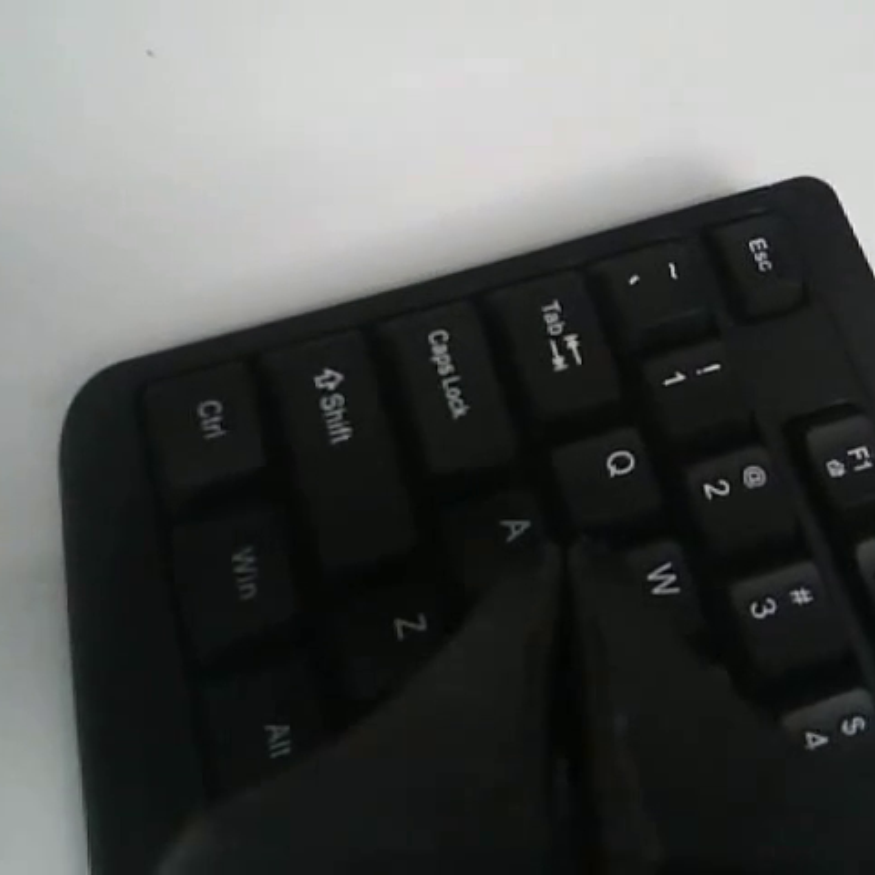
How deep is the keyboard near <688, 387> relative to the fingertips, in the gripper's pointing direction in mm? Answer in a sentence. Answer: Ignoring sideways offset, the keyboard near <688, 387> is ahead of the fingertips along the approach axis by 37 mm.
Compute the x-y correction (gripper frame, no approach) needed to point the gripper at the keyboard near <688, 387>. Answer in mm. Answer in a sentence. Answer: The alignment correction needed for the keyboard near <688, 387> in the end effector's frame is 21 mm to the right and 25 mm up.
